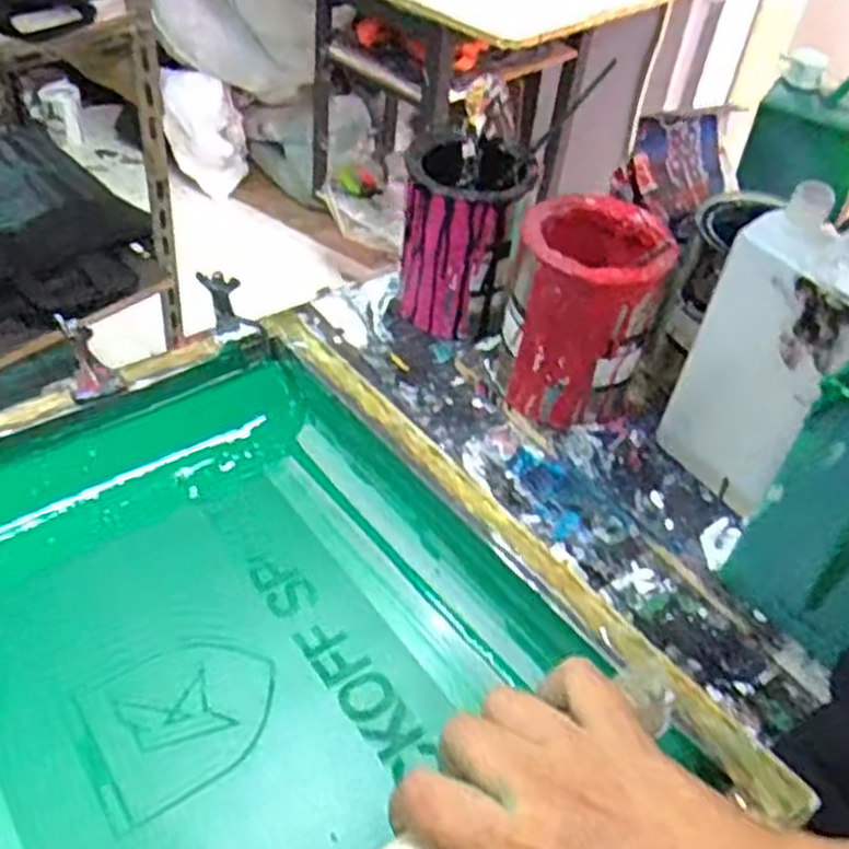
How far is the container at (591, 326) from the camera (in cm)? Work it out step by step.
Edges: (614, 197), (531, 421)
Actual size ≈ 18.5 cm
Size in pixels = √((614 - 531)² + (421 - 197)²) = 239 px
Focal length ≈ 850 px
Depth = focal length × actual size / size in pixels = 850 × 18.5 / 239 = 65.8 cm
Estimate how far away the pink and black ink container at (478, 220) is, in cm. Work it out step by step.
Edges: (486, 137), (433, 338)
Actual size ≈ 18.0 cm
Size in pixels = √((486 - 433)² + (338 - 137)²) = 208 px
Depth = focal length × actual size / size in pixels = 850 × 18.0 / 208 = 73.6 cm
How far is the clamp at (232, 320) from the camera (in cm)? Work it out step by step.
Edges: (197, 272), (270, 353)
Actual size ≈ 8.5 cm
Size in pixels = √((270 - 197)² + (353 - 272)²) = 109 px
Depth = focal length × actual size / size in pixels = 850 × 8.5 / 109 = 66.3 cm
